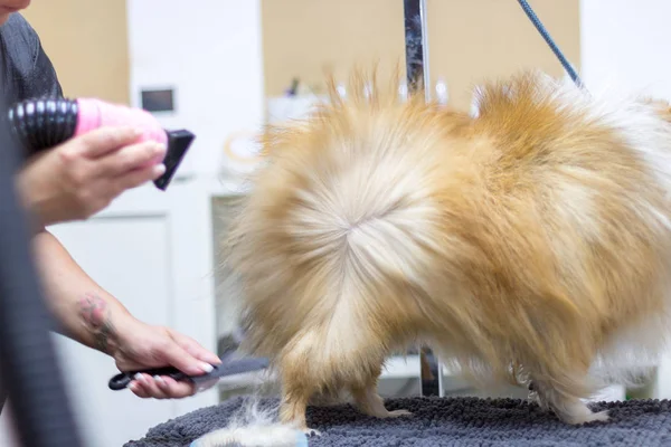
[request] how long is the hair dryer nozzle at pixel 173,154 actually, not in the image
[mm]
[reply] The longest side of the hair dryer nozzle at pixel 173,154 is approximately 63 mm.
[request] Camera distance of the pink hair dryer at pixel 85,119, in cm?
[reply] Seen from the camera, the pink hair dryer at pixel 85,119 lies at a depth of 107.3 cm.
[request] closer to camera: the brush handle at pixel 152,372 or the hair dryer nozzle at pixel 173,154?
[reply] Of the hair dryer nozzle at pixel 173,154 and the brush handle at pixel 152,372, the one nearer the lens is the hair dryer nozzle.
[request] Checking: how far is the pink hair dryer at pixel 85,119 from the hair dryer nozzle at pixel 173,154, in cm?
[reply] The actual distance between the pink hair dryer at pixel 85,119 and the hair dryer nozzle at pixel 173,154 is close to 9.7 cm.
